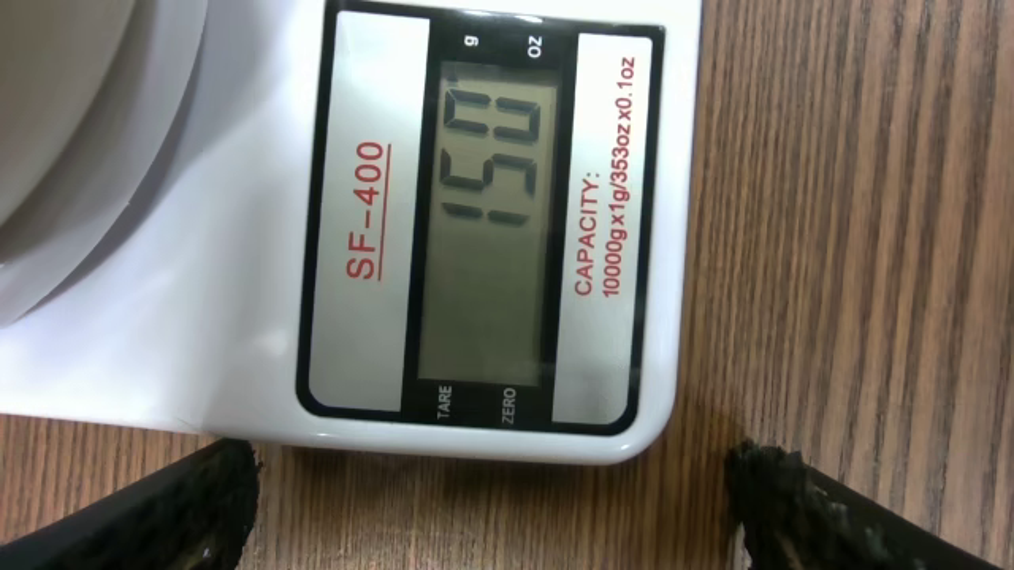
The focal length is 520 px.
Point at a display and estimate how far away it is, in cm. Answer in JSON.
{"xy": [487, 238], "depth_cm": 8.4}
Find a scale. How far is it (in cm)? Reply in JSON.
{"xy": [385, 284], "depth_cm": 8.4}
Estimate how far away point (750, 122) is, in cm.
9.9
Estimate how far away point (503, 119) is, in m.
0.084
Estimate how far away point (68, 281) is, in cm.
8.5
